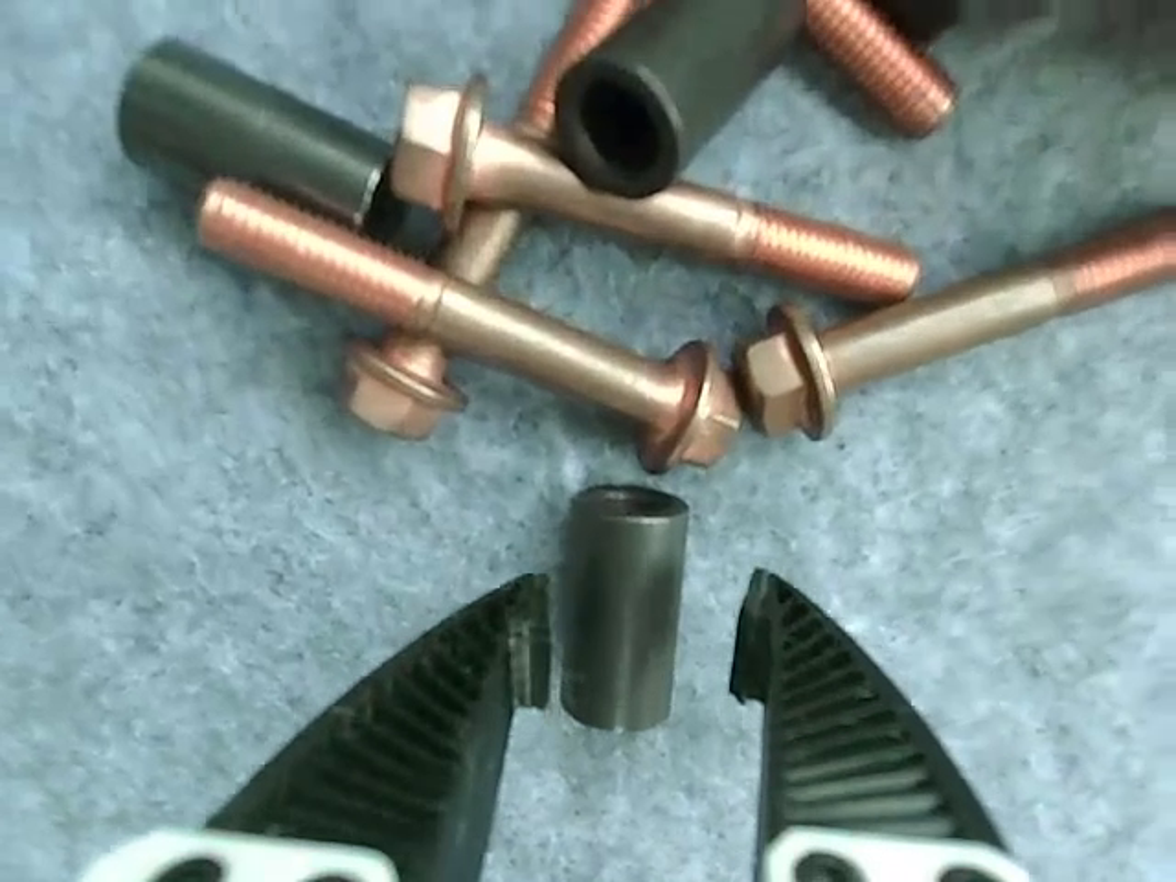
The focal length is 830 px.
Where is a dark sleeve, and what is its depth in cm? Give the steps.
Pixel: (625, 609)
Edges: (604, 727), (628, 486)
Span in the image = √((628 - 604)² + (727 - 486)²) = 242 px
True span ≈ 3.7 cm
Distance from the camera = focal length · true span / span in the image = 830 · 3.7 / 242 = 12.7 cm
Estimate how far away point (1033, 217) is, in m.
0.124
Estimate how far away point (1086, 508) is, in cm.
13.3
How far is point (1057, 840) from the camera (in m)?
0.146
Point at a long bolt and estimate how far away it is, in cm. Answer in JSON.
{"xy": [462, 309], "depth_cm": 11.0}
